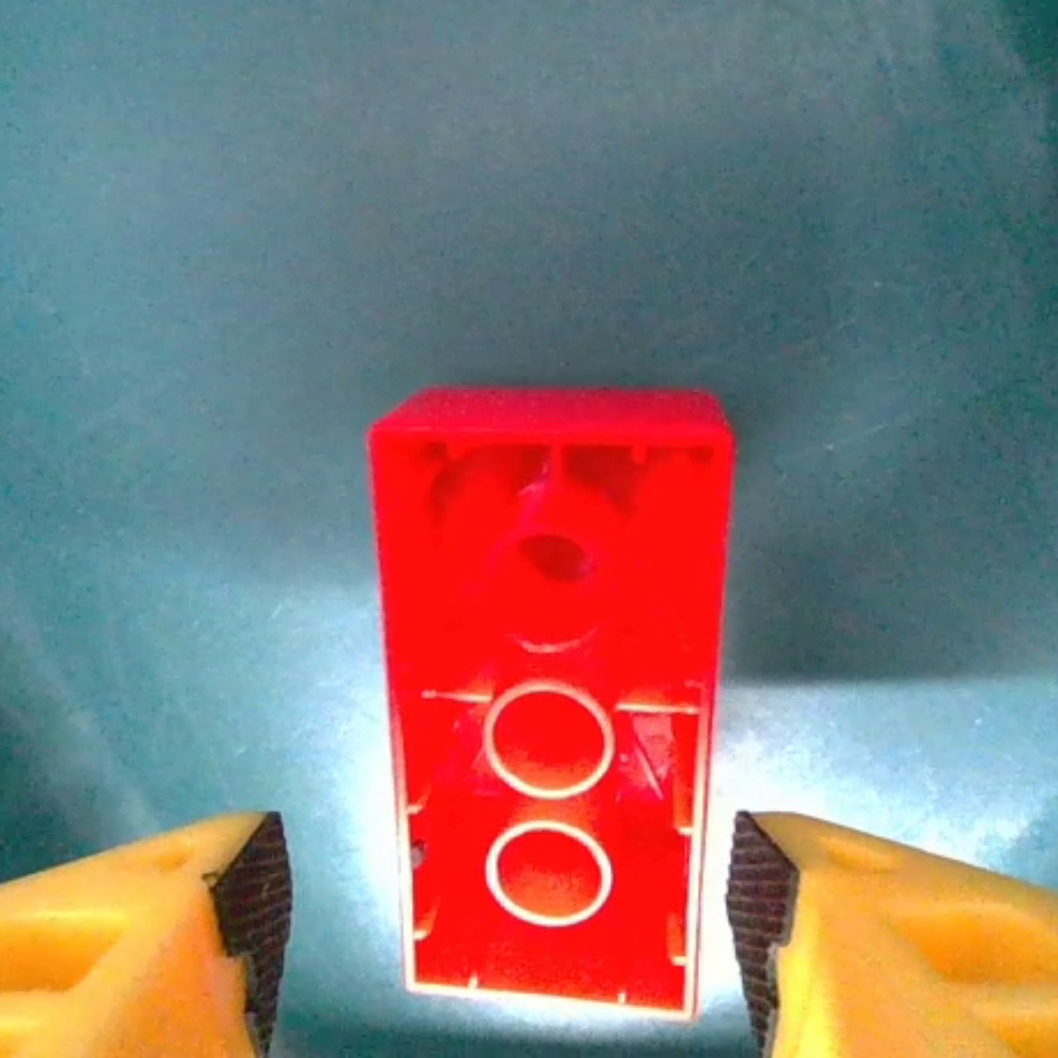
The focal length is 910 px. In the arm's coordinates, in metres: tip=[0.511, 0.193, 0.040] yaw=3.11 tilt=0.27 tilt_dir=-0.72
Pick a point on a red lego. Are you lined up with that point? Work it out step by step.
Red lego: pixel (547, 517)
Going straight down, the gripper lands at: (520, 827)
Gap right in the picture ~ 0.003 m
Gap up in the picture ~ 0.036 m
Picture right, in the arm's axes = (cos(yaw), sin(yaw)) = (cos(3.11), sin(3.11)) = (-1.000, 0.032)
Picture up, in the arm's axes = (-sin(yaw), cos(yaw)) = (-0.032, -1.000)
Move = gap right * picture right + gap up * picture up = 0.003 * (-1.000, 0.032) + 0.036 * (-0.032, -1.000) = (-0.004, -0.036) m
Goal = tip + move = (0.511, 0.193) + (-0.004, -0.036) = (0.507, 0.157) m
Distance to move = sqrt((-0.004)**2 + (-0.036)**2) = 0.036 m
Lined up (within 0.02 m)? 0.036 >= 0.02, so no
